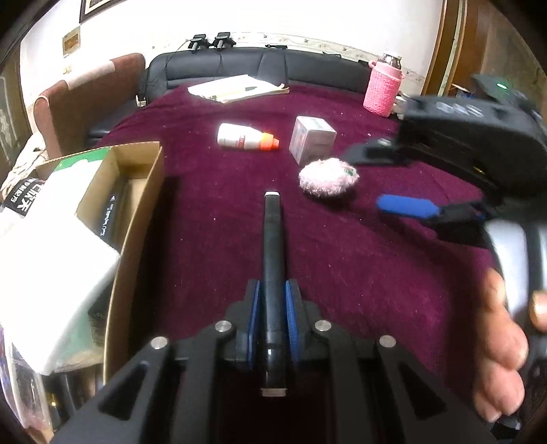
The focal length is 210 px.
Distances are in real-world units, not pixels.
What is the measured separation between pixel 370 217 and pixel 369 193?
0.036m

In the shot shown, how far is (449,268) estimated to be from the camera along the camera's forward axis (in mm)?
151

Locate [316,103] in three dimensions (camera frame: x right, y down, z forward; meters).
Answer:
(0.094, -0.277, 0.393)

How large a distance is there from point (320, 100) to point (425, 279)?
1.433 ft

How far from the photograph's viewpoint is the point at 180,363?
62mm

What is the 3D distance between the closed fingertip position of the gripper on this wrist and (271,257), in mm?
18

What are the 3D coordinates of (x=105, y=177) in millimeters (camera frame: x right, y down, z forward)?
(-144, -45, 134)

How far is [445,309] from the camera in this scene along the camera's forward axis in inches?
4.86

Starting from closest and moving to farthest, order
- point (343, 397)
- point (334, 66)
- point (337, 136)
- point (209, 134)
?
point (343, 397)
point (209, 134)
point (337, 136)
point (334, 66)

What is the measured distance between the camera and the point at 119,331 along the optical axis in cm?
7.6

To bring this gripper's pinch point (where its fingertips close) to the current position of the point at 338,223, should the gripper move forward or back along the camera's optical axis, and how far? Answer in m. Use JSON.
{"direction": "forward", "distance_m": 0.040}

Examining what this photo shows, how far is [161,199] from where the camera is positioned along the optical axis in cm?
16.8

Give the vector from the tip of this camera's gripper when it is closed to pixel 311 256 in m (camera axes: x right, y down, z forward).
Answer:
(0.027, -0.016, 0.017)

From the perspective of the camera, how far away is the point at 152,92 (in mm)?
1008

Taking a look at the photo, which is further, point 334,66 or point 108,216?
point 334,66

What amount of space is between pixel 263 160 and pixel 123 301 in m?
0.186

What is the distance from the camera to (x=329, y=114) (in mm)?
351

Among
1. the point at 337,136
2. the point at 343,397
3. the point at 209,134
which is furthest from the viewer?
the point at 337,136

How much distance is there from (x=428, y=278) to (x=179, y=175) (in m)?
0.254

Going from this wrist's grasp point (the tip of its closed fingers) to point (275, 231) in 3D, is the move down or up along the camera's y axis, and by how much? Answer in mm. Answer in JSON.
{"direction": "up", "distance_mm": 34}

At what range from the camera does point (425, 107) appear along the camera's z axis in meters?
0.066

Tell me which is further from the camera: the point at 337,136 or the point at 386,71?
the point at 386,71

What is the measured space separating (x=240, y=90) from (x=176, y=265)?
1.389 feet

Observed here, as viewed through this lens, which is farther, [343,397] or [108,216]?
[108,216]

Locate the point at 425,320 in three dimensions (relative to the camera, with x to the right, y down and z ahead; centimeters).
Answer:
(11.6, 6.9, 11.8)

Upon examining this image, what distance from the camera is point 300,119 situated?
7.73 inches

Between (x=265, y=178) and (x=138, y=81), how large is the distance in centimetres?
161.5
